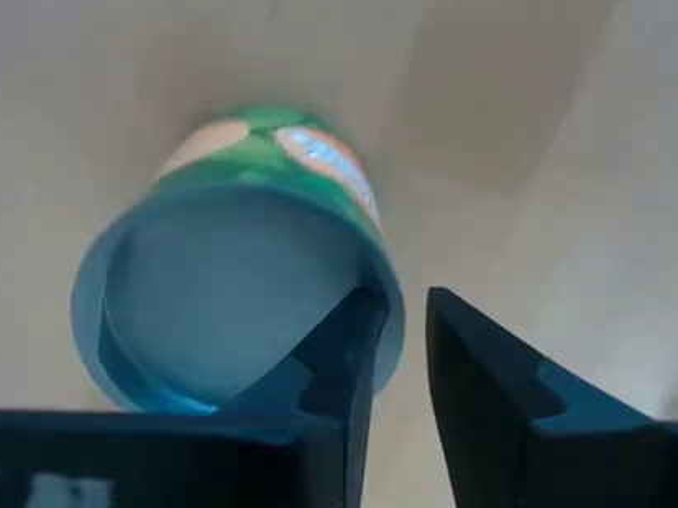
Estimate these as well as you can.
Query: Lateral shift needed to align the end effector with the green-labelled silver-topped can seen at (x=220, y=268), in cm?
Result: left 3.7 centimeters
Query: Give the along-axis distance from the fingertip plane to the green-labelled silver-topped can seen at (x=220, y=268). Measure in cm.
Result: roughly 0.6 centimeters
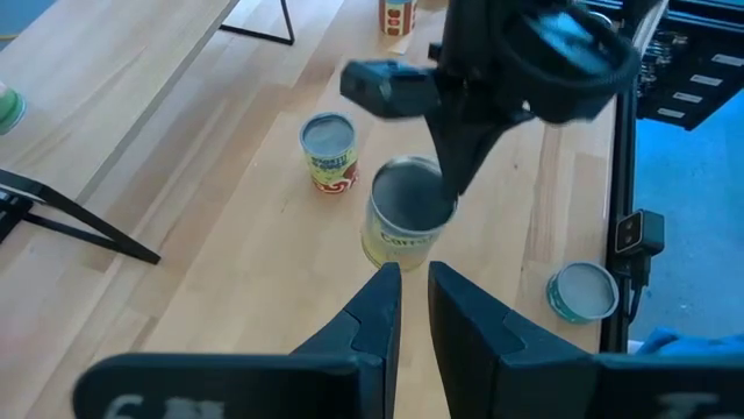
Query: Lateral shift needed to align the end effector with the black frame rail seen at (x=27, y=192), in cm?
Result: left 28.4 centimeters
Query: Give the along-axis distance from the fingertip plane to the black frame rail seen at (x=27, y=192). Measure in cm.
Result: roughly 18.3 centimeters
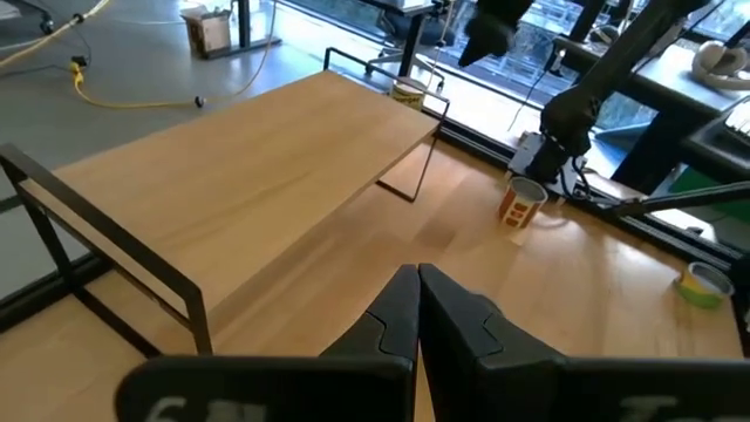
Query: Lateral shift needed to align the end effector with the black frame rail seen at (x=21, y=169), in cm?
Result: left 26.5 centimeters
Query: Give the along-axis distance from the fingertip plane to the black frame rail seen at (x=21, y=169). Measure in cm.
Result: roughly 16.5 centimeters
